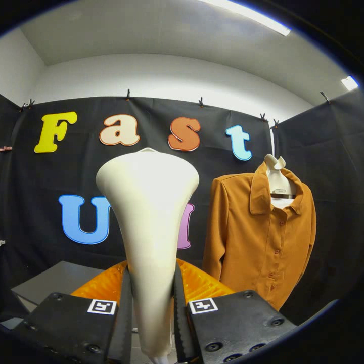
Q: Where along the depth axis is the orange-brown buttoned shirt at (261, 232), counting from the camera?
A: 41.0 cm.
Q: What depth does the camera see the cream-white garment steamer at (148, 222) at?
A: 11.0 cm.
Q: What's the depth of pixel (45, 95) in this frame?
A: 80.2 cm.
